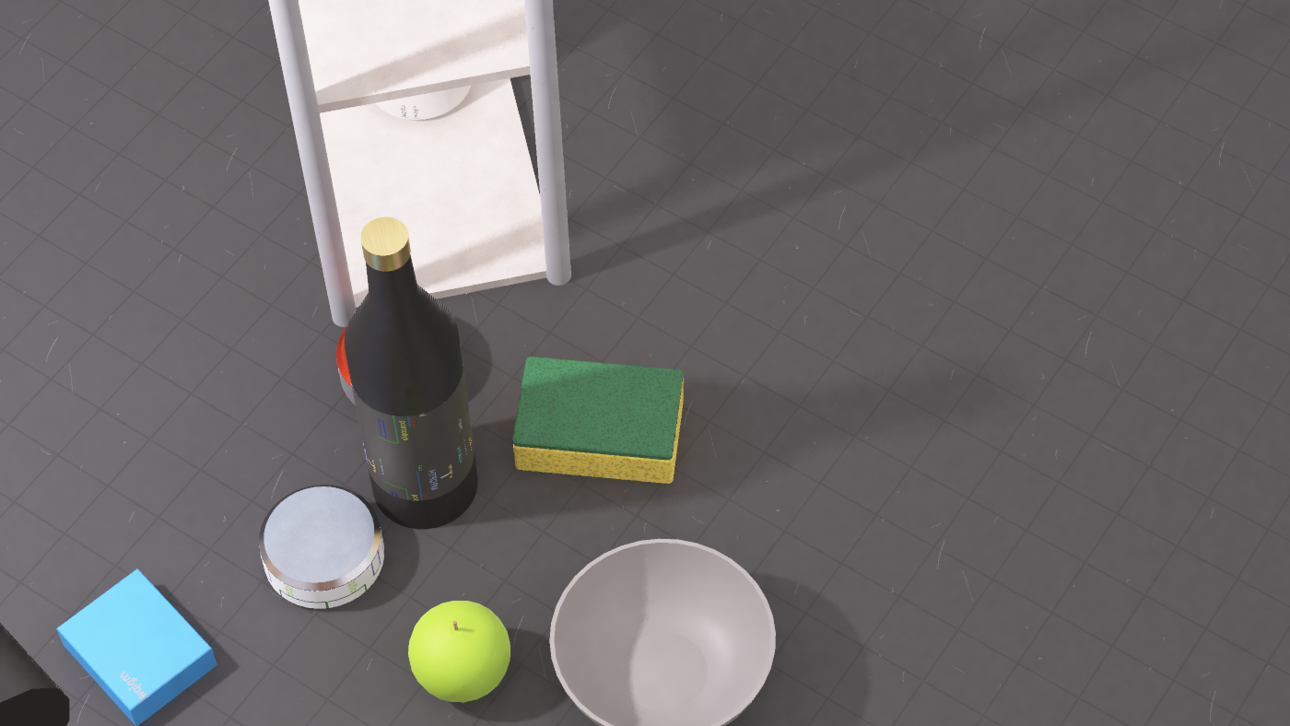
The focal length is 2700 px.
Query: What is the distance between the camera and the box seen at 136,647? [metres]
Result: 1.84
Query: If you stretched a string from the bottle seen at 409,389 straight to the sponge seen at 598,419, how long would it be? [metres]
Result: 0.20
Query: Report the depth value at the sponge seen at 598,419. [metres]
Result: 1.92
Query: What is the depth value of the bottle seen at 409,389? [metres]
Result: 1.76
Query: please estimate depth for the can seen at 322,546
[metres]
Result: 1.87
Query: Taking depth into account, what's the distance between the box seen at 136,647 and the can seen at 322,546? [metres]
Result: 0.14
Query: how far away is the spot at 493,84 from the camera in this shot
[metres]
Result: 2.13
